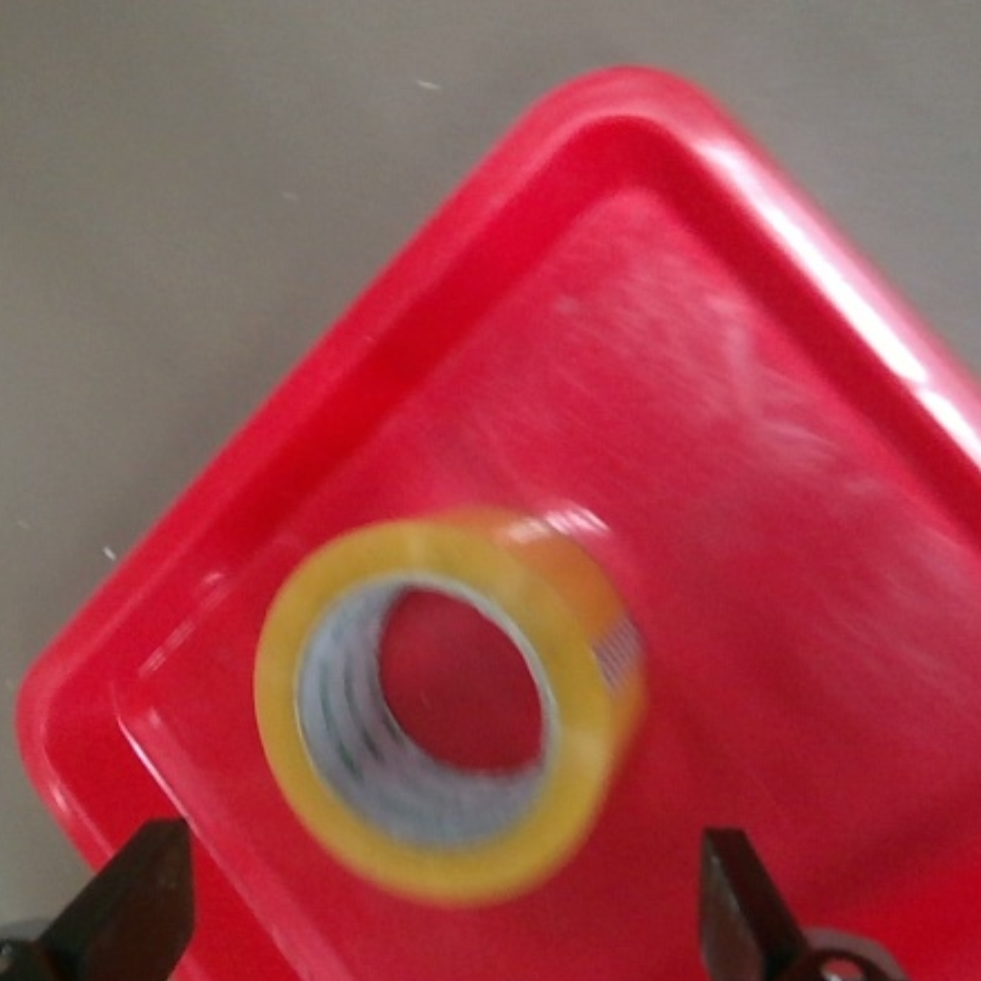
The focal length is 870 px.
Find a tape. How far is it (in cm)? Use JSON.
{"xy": [439, 830], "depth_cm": 25.9}
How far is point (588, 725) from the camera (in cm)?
23.0
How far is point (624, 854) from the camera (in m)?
0.287
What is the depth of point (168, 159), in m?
0.312
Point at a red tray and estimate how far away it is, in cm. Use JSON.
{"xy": [924, 678], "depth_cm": 24.8}
